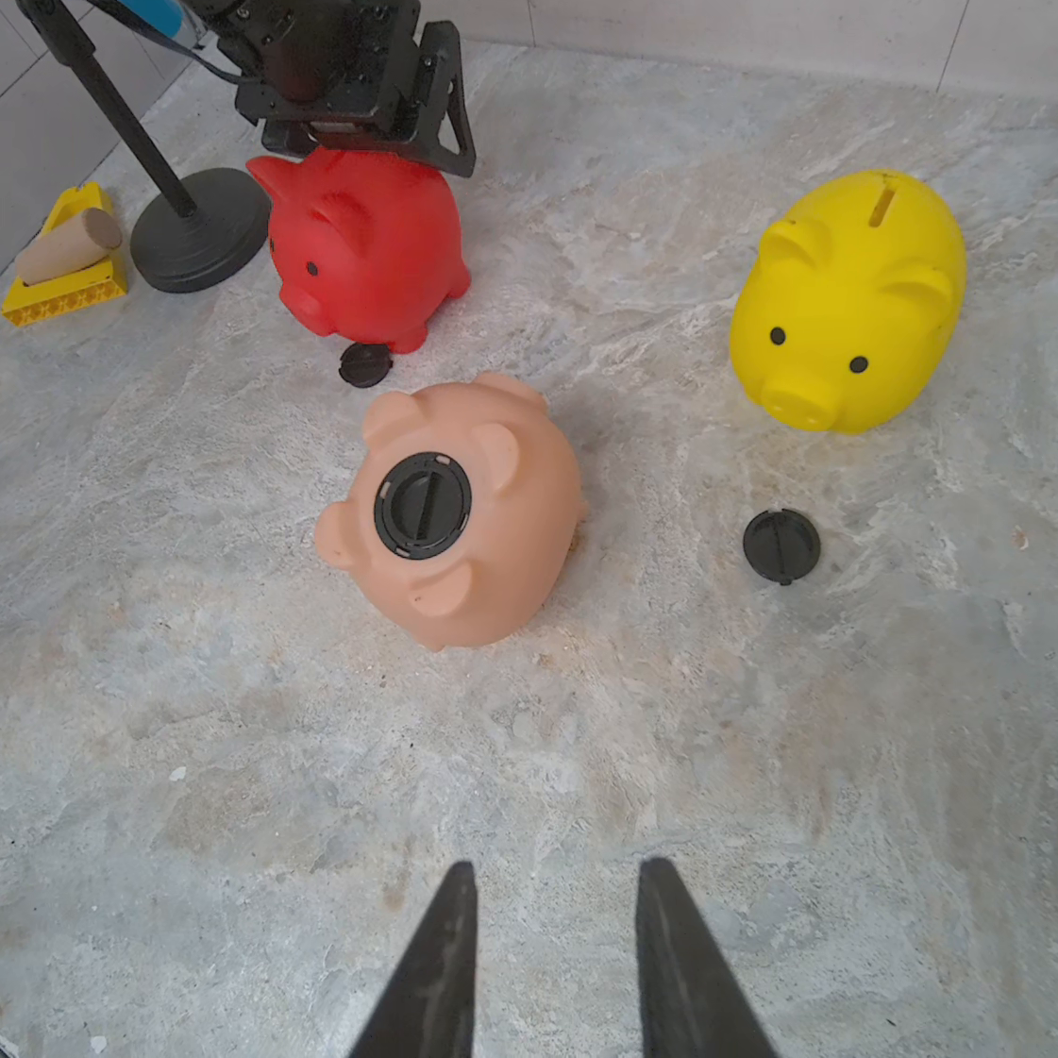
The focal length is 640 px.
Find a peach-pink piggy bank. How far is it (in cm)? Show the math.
Position in the image: (449, 532)
Endpoints: (362, 464), (565, 555)
Span in pixels = √((565 − 362)² + (555 − 464)²) = 222 px
Real span ≈ 9.7 cm
Distance from the camera = focal length × real span / span in pixels = 640 × 9.7 / 222 = 28.0 cm
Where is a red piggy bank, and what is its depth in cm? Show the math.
Position in the image: (361, 210)
Endpoints: (276, 265), (460, 231)
Span in pixels = √((460 − 276)² + (265 − 231)²) = 187 px
Real span ≈ 11.2 cm
Distance from the camera = focal length × real span / span in pixels = 640 × 11.2 / 187 = 38.3 cm
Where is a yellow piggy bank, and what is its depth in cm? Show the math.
Position in the image: (852, 293)
Endpoints: (755, 265), (948, 339)
Span in pixels = √((948 − 755)² + (339 − 265)²) = 207 px
Real span ≈ 8.9 cm
Distance from the camera = focal length × real span / span in pixels = 640 × 8.9 / 207 = 27.5 cm
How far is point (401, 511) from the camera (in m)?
0.27
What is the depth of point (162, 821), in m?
0.33
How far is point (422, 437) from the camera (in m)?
0.27
